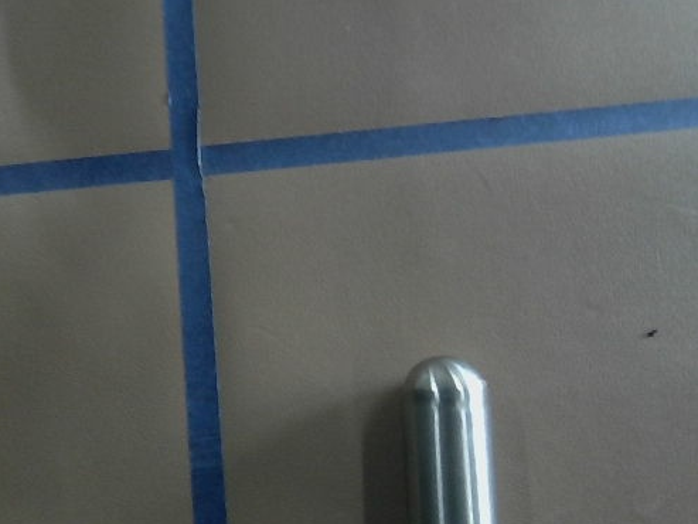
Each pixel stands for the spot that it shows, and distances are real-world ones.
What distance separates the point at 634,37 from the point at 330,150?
105mm

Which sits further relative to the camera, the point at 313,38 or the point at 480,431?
the point at 313,38

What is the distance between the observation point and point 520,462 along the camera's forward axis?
0.198 meters

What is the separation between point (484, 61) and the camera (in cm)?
21.3

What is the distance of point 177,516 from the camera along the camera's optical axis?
195 millimetres

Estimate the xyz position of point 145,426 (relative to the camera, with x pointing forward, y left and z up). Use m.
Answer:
(0.198, 0.062, -0.050)

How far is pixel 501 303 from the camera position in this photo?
0.668ft

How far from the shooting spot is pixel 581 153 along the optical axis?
209 mm

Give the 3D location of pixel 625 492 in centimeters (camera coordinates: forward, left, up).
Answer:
(19.8, -8.1, -6.8)

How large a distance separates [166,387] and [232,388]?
2.0cm

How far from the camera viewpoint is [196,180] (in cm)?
20.7

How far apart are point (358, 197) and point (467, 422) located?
7.5 cm

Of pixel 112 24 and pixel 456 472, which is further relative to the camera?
pixel 112 24

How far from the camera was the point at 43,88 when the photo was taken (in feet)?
0.688

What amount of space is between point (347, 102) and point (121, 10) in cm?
8.1

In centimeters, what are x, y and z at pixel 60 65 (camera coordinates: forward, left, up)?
(21.1, 9.4, 6.4)

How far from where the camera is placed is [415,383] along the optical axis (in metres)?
0.189

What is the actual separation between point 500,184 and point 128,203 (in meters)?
0.117

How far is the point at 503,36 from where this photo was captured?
21.4 cm

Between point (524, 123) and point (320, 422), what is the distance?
11.3 centimetres
